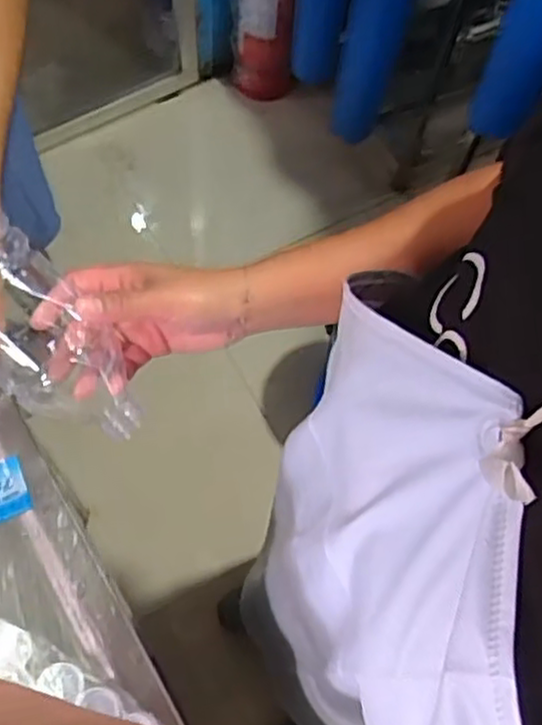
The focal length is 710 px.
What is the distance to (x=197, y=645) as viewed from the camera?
2.248 m

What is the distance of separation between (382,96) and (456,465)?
5.458 feet

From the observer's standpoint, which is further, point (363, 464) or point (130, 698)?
point (130, 698)

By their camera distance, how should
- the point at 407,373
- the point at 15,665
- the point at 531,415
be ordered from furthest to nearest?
1. the point at 15,665
2. the point at 407,373
3. the point at 531,415

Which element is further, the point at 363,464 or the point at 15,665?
the point at 15,665

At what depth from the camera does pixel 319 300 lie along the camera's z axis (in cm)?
49.6

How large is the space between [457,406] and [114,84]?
1.823 metres

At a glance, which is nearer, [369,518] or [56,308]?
[369,518]

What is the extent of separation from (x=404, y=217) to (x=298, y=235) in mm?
1356

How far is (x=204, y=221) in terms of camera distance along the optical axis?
180.7 cm

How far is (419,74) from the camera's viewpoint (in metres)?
1.782

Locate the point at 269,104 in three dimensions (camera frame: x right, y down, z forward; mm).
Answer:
(-7, -647, 1846)

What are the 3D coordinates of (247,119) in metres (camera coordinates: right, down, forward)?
(-0.061, -0.594, 1.796)

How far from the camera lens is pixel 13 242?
445 mm

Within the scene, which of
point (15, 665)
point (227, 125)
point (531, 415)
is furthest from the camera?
point (227, 125)

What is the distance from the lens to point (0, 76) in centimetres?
60.9

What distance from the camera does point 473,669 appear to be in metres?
0.236

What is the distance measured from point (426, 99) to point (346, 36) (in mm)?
275

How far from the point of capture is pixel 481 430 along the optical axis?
273 mm

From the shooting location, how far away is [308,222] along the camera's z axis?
1.835 meters

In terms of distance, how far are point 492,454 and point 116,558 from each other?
1.194m

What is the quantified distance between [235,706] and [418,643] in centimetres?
214.7

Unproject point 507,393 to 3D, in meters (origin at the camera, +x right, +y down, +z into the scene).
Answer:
(0.087, 0.012, 0.268)
